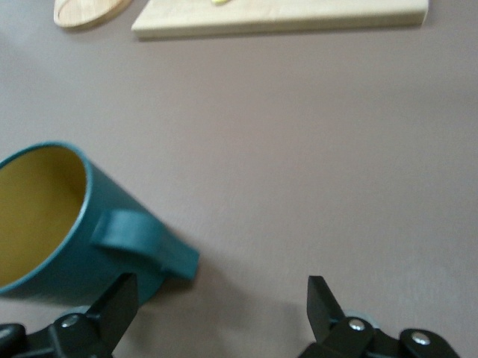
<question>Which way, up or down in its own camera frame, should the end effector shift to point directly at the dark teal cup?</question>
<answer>Looks like up.</answer>
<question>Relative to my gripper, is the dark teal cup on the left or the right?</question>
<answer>Left for the dark teal cup.</answer>
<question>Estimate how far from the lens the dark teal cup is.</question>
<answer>That's 12.4 centimeters.</answer>
